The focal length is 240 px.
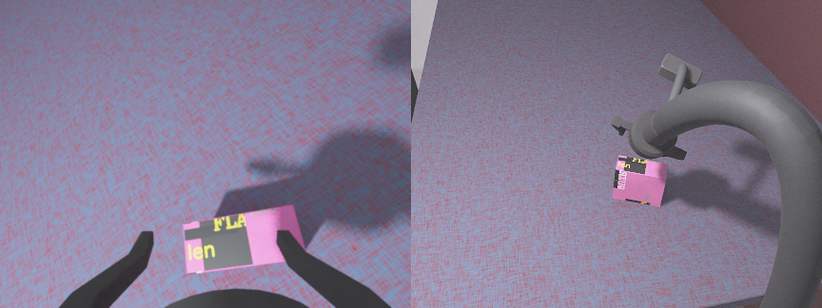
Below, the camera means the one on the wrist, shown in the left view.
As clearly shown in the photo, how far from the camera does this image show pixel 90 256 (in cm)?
32.8

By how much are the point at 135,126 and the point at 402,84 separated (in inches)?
14.67

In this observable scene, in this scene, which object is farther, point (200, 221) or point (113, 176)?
point (113, 176)

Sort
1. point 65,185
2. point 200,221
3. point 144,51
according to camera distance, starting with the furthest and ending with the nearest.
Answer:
point 144,51 > point 65,185 > point 200,221

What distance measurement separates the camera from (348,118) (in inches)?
11.98

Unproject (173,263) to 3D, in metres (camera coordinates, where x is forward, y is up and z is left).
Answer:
(0.295, -0.133, 0.039)

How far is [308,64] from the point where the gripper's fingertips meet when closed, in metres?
0.303

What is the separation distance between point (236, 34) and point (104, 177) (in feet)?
1.042

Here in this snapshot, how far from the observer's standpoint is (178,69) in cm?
41.7

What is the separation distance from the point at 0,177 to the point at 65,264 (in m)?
0.228

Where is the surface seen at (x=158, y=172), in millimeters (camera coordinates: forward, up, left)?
(349, -26, 67)

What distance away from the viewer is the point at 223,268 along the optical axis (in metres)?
0.200

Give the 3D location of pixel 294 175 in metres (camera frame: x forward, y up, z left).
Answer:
(0.295, -0.026, -0.109)

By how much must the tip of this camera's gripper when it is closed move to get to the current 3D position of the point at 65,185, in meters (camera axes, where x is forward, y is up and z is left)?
(0.233, 0.002, 0.229)

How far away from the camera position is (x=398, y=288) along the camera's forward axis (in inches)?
9.04

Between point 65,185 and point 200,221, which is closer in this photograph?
point 200,221

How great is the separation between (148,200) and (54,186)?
0.570 feet

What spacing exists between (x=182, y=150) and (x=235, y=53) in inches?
7.26

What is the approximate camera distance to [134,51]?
1.531 feet

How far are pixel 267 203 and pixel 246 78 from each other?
0.192m

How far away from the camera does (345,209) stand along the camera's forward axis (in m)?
0.267

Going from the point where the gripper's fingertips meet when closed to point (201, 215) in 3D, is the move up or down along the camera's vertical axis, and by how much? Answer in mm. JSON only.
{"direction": "down", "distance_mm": 26}

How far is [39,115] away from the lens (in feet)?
1.540

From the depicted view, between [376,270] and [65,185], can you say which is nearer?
[376,270]

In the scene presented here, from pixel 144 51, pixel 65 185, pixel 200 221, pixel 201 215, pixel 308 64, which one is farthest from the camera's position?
pixel 144 51

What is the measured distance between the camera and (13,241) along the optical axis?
37.2cm

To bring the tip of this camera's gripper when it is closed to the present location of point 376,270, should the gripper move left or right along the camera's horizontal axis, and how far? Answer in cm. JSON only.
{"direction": "right", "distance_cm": 16.2}
